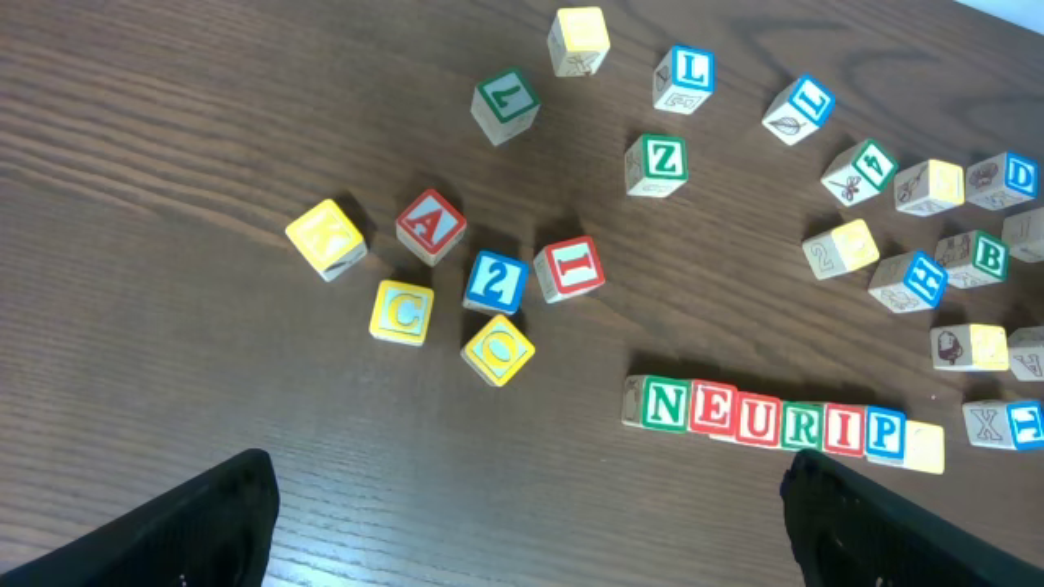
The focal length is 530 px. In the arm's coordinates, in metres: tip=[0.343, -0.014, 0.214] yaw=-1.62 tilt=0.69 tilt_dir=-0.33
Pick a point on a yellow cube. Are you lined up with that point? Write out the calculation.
Yellow cube: at (498, 351)
Going straight down, the gripper lands at: (436, 427)
Gap right in the picture ~ 0.030 m
Gap up in the picture ~ 0.043 m
Picture right, in the arm's axes = (cos(yaw), sin(yaw)) = (cos(-1.62), sin(-1.62)) = (-0.049, -0.999)
Picture up, in the arm's axes = (-sin(yaw), cos(yaw)) = (0.999, -0.049)
Move = gap right * picture right + gap up * picture up = 0.030 * (-0.049, -0.999) + 0.043 * (0.999, -0.049) = (0.041, -0.032) m
New position = tip + move = (0.343, -0.014) + (0.041, -0.032) = (0.384, -0.046) m
Distance to move = sqrt(0.041**2 + (-0.032)**2) = 0.052 m
Lined up (within 0.02 m)? 0.052 >= 0.02, so no
